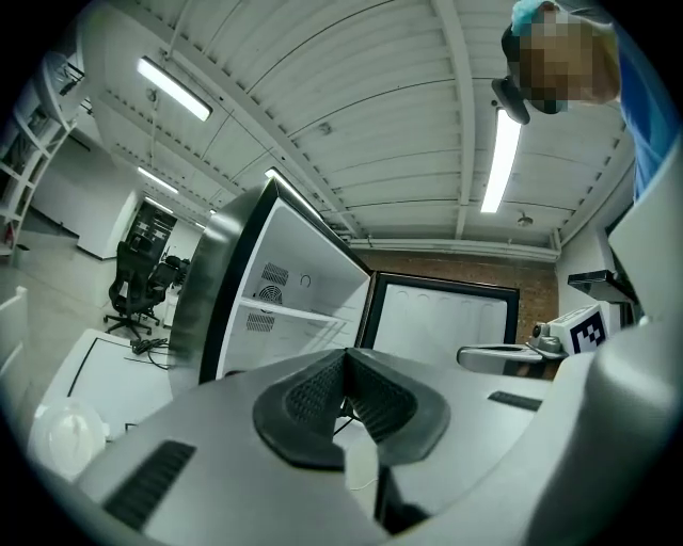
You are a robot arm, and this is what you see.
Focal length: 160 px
**Where along the depth axis is the surface at column 217, row 243, counting from the camera?**
0.7 feet

**how far away is the surface at column 459, row 189 from the camera in this shot**
5.7 feet

**What's the z-distance of the surface at column 298, row 338 from the camera?**
1.8 feet

**How far does the camera sit from the surface at column 350, row 206?**
9.3 feet

